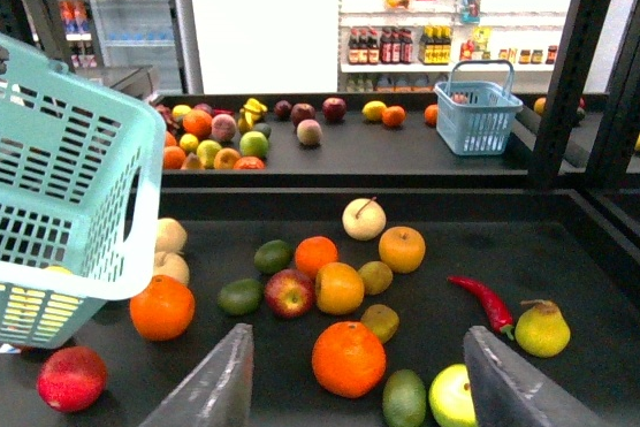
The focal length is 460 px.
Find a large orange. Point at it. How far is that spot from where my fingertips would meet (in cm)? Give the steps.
Where the fingertips would meet: at (353, 342), depth: about 10.0 cm
Large orange: at (349, 357), depth: about 58.5 cm
Forward = object depth - fingertip depth = 58.5 - 10.0 = 48.5 cm
Right of the fingertips: about 3.2 cm
Down from the fingertips: about 12.8 cm
Straight-line distance = sqrt(forward^2 + right^2 + down^2) = sqrt(48.5^2 + 3.2^2 + 12.8^2) = 50.3 cm
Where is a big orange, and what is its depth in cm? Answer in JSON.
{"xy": [315, 251], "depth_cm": 83.2}
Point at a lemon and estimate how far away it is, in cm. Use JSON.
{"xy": [372, 109], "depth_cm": 177.4}
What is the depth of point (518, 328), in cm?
68.9
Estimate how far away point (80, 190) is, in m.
0.643
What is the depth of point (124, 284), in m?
0.399
